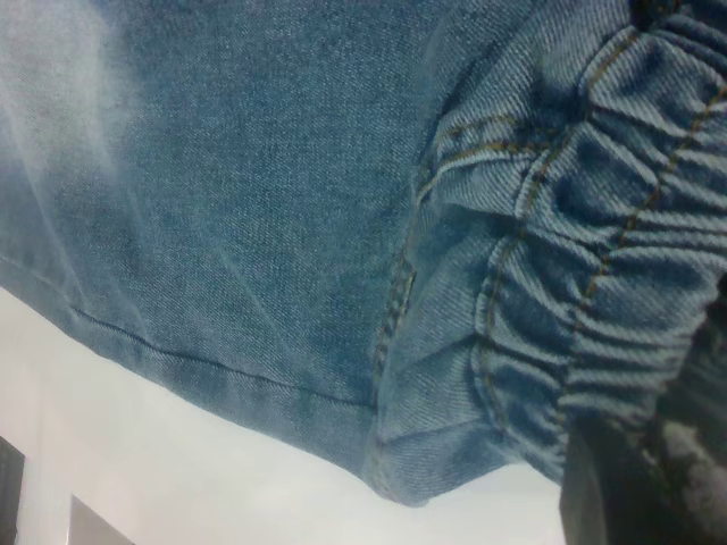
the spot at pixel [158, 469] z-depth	34 cm
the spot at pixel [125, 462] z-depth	36 cm
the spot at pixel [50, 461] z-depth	40 cm
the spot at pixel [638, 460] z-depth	10 cm
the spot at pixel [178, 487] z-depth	33 cm
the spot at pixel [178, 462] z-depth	33 cm
